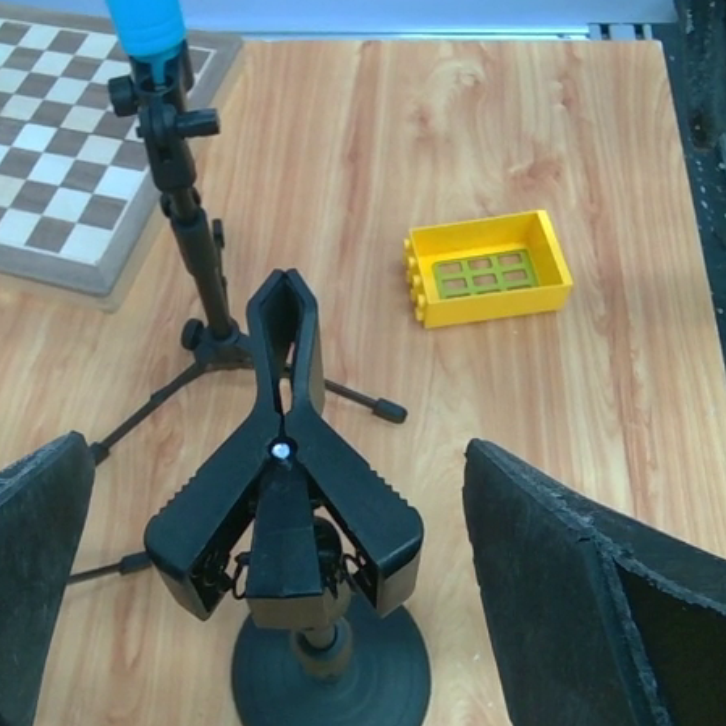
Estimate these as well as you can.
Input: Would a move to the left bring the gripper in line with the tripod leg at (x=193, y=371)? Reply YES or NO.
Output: YES
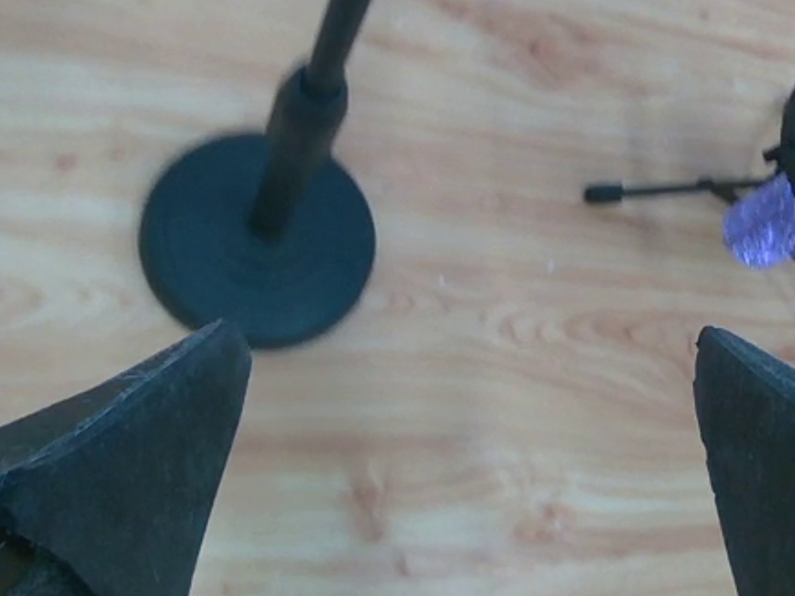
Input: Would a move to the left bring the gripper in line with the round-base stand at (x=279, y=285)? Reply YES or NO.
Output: YES
